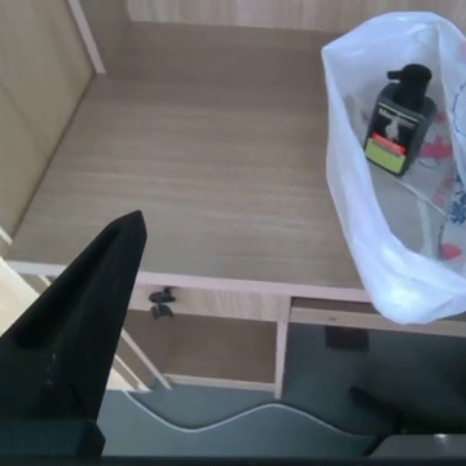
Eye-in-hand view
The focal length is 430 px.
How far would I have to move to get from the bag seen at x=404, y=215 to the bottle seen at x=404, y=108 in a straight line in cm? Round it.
Taking depth into account, the bag seen at x=404, y=215 and the bottle seen at x=404, y=108 are 12 centimetres apart.
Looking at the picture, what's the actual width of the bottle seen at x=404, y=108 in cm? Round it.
The width of the bottle seen at x=404, y=108 is 6 centimetres.
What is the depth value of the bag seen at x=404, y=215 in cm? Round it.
Measured from the camera, the bag seen at x=404, y=215 is 48 centimetres away.
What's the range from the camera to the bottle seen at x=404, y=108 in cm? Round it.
Measured from the camera, the bottle seen at x=404, y=108 is 44 centimetres away.
